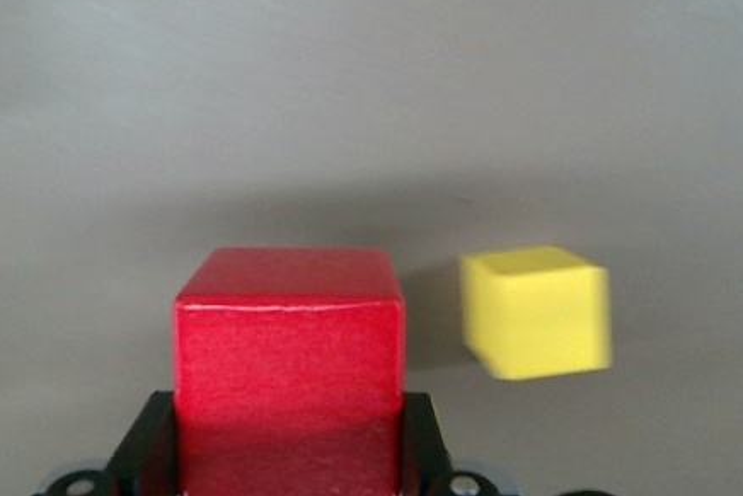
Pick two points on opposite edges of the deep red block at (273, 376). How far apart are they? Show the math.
Physical size ≈ 4.8 cm
Edges: (174, 376), (403, 376)
Size in the image = 403 - 174 = 229 px
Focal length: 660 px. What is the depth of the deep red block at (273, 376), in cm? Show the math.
Distance from the camera = focal length * physical size / size in the image = 660 * 4.8 / 229 = 13.8 cm
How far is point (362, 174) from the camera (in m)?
0.323
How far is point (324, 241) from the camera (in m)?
0.325
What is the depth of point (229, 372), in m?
0.136
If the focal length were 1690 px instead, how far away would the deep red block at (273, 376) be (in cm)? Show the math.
Distance from the camera = focal length * physical size / size in the image = 1690 * 4.8 / 229 = 35.4 cm
